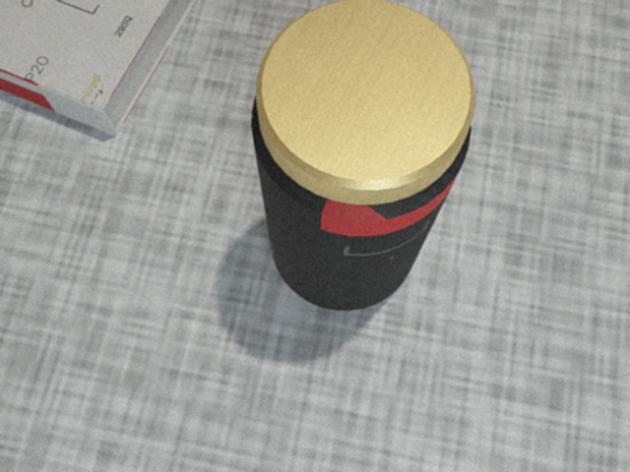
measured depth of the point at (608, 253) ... 33.7 cm
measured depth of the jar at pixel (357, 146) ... 19.4 cm
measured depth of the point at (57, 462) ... 30.2 cm
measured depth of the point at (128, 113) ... 36.0 cm
